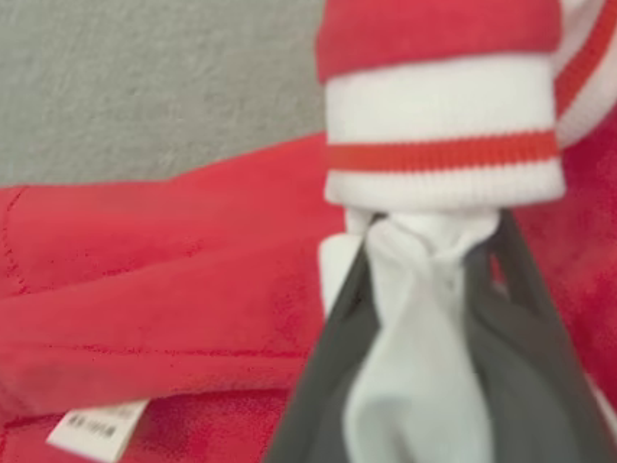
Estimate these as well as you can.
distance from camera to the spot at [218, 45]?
About 24.1 centimetres from the camera.
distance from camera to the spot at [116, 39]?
About 26.4 centimetres from the camera.
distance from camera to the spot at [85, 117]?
About 25.5 centimetres from the camera.
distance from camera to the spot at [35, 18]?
About 29.4 centimetres from the camera.
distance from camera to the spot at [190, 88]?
About 23.9 centimetres from the camera.
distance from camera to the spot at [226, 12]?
About 24.5 centimetres from the camera.
